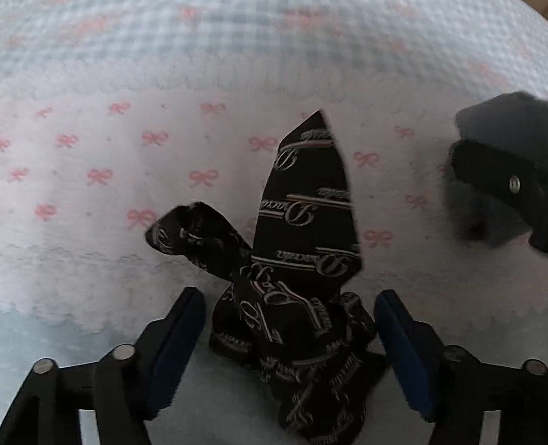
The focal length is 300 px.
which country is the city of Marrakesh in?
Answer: Morocco
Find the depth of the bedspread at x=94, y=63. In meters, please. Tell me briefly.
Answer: 0.166 meters or so.
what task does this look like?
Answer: Picking up a crumpled item, probably
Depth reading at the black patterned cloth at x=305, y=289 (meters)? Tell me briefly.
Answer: 0.090 meters, roughly.
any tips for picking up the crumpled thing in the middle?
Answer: Pinch it gently around its bunched-up part, and avoid snagging the fabric underneath.
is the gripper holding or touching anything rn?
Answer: The black fingers are on either side of a crumpled dark item with light lettering, but a firm grip isn't clear.
